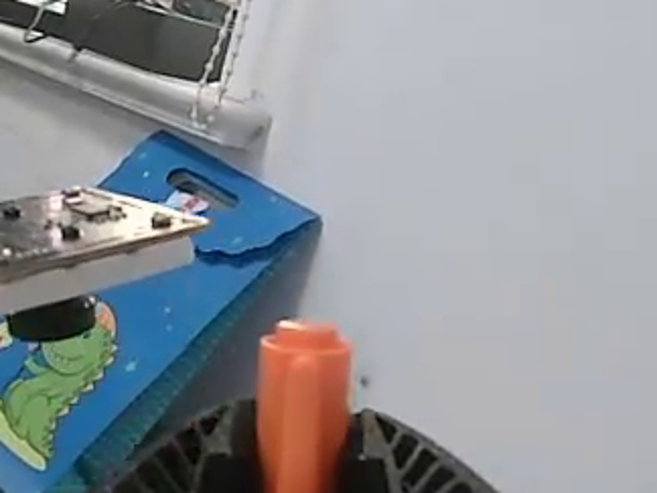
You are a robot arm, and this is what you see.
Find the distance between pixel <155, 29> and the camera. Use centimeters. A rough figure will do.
75 centimeters
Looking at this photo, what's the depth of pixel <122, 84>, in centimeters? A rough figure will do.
73 centimeters
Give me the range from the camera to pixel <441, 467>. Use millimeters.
108 millimeters
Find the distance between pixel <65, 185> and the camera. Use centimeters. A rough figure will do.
79 centimeters
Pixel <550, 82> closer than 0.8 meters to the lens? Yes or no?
yes
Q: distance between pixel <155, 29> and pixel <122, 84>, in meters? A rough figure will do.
0.06 meters
